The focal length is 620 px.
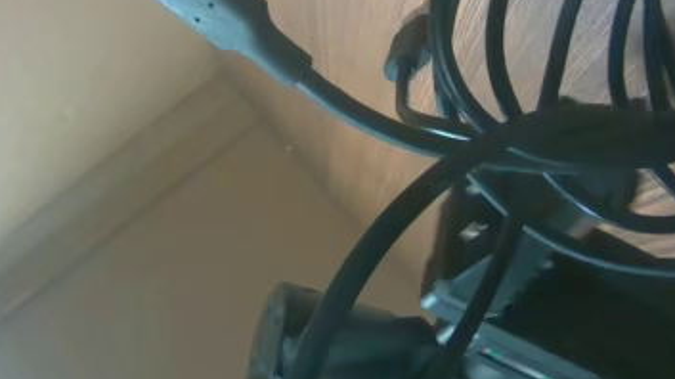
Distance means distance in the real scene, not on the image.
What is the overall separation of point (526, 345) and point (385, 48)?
314 millimetres

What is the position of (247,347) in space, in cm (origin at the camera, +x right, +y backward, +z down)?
(-13.9, -94.9, 24.2)

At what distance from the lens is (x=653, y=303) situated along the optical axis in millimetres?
247

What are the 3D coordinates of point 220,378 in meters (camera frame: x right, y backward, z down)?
(-0.179, -0.939, 0.287)

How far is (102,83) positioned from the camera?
834 millimetres

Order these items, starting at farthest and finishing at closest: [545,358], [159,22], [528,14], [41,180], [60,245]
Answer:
1. [60,245]
2. [41,180]
3. [159,22]
4. [528,14]
5. [545,358]

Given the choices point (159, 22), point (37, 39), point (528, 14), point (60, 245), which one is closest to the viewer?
point (528, 14)

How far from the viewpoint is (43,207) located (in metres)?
0.97

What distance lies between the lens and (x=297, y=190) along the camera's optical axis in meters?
1.00

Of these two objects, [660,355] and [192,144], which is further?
[192,144]

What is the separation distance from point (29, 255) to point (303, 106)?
1.780ft

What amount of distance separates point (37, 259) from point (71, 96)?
32.2 cm

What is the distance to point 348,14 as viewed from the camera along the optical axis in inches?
19.51

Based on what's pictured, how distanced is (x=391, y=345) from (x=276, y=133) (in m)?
0.76

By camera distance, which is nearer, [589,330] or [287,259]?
[589,330]

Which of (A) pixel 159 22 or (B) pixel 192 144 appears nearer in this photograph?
(A) pixel 159 22

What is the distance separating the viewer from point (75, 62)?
2.498 feet

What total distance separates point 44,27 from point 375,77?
1.309 ft

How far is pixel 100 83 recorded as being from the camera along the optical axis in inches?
32.70

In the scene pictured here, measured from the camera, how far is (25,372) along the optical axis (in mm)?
944

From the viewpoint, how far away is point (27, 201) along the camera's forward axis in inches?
36.55

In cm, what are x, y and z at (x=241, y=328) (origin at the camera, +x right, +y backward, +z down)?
(-14.9, -95.5, 21.4)

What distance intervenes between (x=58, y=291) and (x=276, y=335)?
82.4 cm
